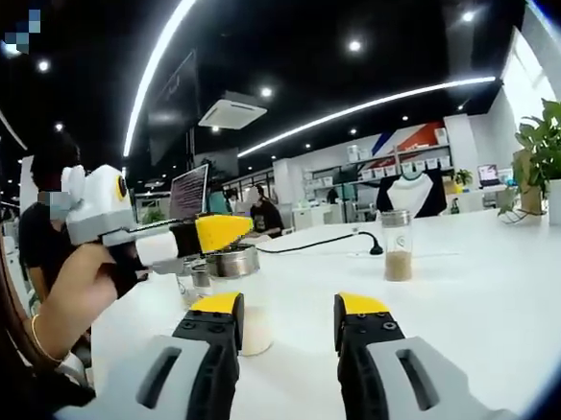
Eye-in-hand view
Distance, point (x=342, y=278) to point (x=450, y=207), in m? Around 2.474 m.
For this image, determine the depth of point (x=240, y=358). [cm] Around 17.5 cm.
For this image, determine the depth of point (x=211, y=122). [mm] Around 3203 mm.
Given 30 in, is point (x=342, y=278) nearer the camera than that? Yep.
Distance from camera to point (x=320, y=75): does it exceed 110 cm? Yep.
